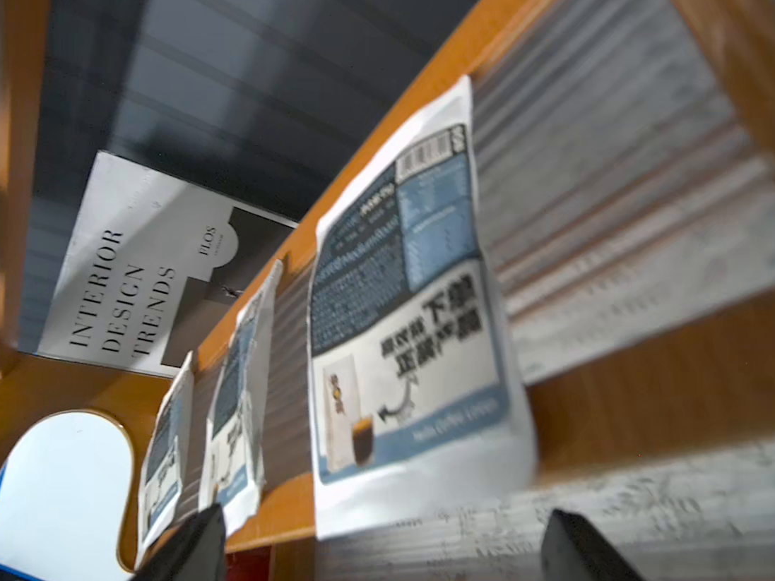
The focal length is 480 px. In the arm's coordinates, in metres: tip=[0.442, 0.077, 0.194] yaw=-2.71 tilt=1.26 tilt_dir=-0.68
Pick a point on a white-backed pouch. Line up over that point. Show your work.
White-backed pouch: at (417, 404)
Spot straight below the gripper: (767, 564)
Offset right in the image: about -0.016 m
Offset up in the image: about 0.033 m
Image right, in the arm's axes = (cos(yaw), sin(yaw)) = (cos(-2.71), sin(-2.71)) = (-0.908, -0.418)
Image up, in the arm's axes = (-sin(yaw), cos(yaw)) = (0.418, -0.908)
Move = offset right * image right + offset up * image up = -0.016 * (-0.908, -0.418) + 0.033 * (0.418, -0.908) = (0.028, -0.023) m
New position = tip + move = (0.442, 0.077) + (0.028, -0.023) = (0.470, 0.054) m
Length of the move = sqrt(0.028^2 + (-0.023)^2) = 0.036 m
Lined up to begin with (within 0.02 m)? 0.036 >= 0.02, so no
